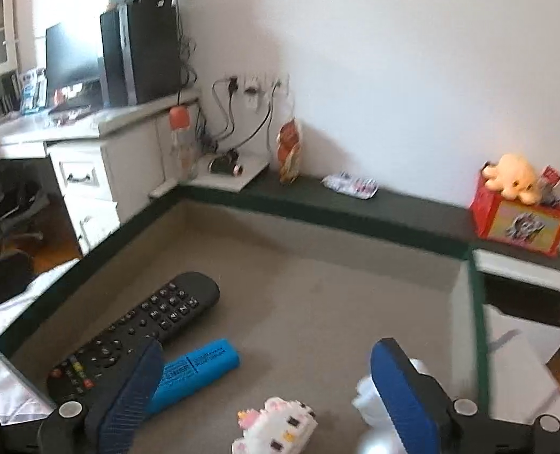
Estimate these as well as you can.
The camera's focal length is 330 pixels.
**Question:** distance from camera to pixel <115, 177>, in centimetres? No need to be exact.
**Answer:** around 91 centimetres

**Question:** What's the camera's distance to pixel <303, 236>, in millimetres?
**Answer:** around 290 millimetres

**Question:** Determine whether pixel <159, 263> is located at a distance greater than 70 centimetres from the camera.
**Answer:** no

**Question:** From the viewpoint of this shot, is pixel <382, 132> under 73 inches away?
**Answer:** yes

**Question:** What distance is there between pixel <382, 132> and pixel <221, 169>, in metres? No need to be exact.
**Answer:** around 0.58 metres

